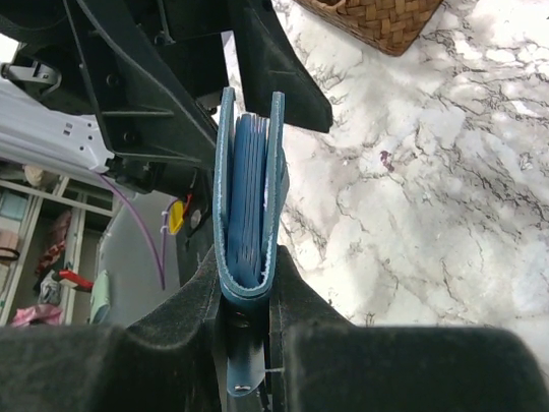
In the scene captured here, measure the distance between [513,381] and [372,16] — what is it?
1.126ft

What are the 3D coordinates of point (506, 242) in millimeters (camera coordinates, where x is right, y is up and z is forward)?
(139, -22, 239)

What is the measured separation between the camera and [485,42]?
290mm

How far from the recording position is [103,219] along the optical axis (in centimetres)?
295.7

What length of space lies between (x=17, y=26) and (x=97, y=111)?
0.094m

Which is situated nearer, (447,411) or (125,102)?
(447,411)

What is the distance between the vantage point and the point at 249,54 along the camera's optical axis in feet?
0.752

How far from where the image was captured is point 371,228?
32.8 cm

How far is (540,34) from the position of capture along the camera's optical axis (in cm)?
25.7

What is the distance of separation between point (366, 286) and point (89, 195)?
9.427 feet

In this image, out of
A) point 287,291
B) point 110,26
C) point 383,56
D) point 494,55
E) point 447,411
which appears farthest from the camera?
point 383,56

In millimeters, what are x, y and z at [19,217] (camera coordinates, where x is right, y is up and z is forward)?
(-1585, -70, 2445)

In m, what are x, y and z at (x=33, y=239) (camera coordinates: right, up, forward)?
(-1.673, -0.232, 2.727)

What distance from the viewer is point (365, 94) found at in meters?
0.382

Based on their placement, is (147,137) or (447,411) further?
(147,137)

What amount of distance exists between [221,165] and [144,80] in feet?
0.324

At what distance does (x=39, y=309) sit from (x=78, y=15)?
2.337 m

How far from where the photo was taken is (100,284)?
0.923m

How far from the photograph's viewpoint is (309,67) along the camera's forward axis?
0.482m

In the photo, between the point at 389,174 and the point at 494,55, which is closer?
the point at 494,55

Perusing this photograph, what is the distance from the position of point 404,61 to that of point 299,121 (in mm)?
185

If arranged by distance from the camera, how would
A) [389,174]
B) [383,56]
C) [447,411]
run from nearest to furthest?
[447,411]
[389,174]
[383,56]

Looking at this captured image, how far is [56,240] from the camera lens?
9.305 ft
